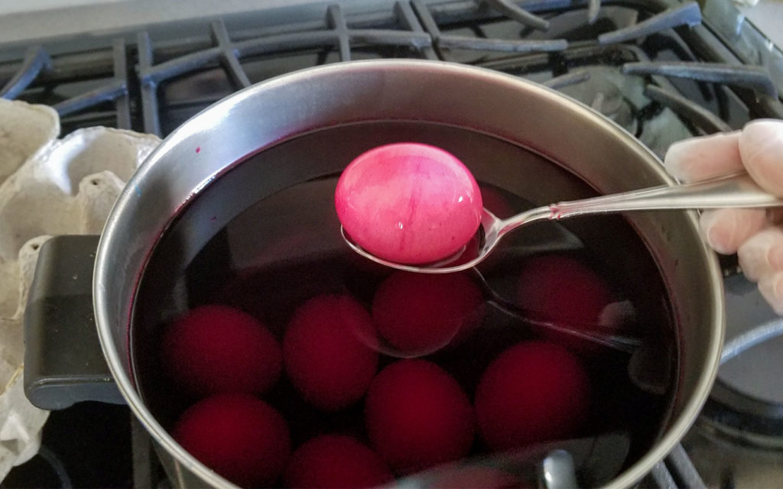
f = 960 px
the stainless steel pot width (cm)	24.3
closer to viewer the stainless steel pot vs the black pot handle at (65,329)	black pot handle
